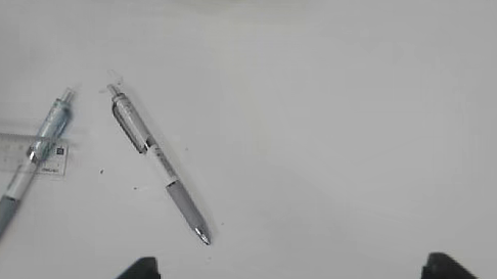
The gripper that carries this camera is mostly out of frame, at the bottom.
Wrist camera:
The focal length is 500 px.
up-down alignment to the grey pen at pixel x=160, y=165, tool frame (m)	0.09 down
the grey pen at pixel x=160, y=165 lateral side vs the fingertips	left
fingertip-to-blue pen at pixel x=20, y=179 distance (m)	0.34
